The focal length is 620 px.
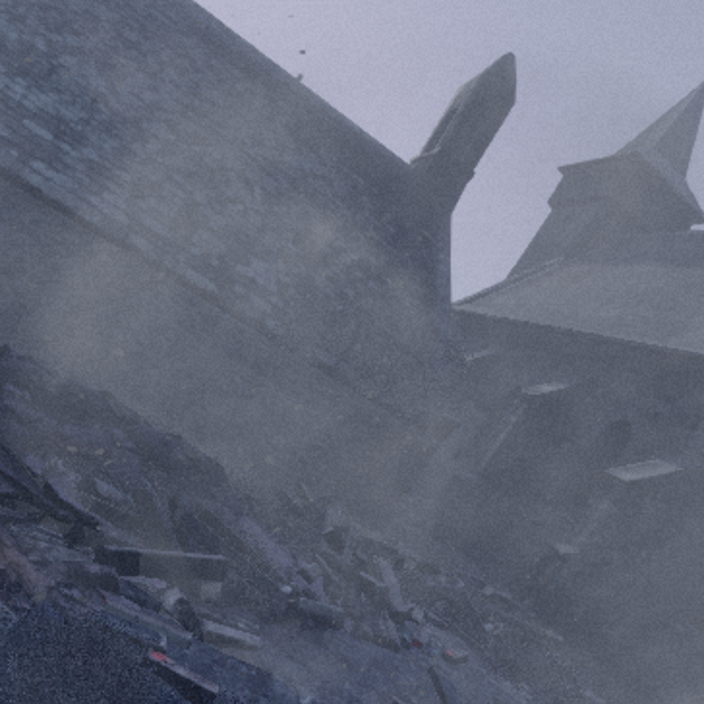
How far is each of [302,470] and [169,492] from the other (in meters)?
6.00

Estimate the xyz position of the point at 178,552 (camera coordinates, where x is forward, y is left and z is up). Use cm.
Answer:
(584, 175, -202)

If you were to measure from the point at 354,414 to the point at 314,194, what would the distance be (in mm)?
5827

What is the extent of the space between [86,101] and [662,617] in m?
15.4

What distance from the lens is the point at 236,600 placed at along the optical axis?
6.30 meters

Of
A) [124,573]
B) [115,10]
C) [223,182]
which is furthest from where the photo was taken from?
[115,10]

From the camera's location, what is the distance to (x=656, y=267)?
21.9 meters

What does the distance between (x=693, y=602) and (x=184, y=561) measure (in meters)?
11.0

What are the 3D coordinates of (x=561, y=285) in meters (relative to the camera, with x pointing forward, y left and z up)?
(23.75, -7.17, 2.11)

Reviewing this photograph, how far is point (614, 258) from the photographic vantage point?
80.5 feet

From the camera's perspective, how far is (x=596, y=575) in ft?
43.1

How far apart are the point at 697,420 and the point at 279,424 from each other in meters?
8.81

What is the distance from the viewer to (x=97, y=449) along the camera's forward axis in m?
7.36

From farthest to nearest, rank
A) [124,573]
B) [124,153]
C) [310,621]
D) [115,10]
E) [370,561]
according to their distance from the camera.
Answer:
[115,10], [124,153], [370,561], [310,621], [124,573]

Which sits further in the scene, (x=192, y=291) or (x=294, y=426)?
(x=294, y=426)

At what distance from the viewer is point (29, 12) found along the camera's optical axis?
13123 mm

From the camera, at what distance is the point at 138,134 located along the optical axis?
43.2ft

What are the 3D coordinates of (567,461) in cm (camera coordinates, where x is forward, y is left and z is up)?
(1636, -534, -289)

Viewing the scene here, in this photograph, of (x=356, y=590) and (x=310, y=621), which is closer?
(x=310, y=621)

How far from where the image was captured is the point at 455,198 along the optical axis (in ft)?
64.1

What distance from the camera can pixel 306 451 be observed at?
1328 cm

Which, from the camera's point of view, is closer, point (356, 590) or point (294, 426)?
point (356, 590)

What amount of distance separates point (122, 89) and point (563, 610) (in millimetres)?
14413
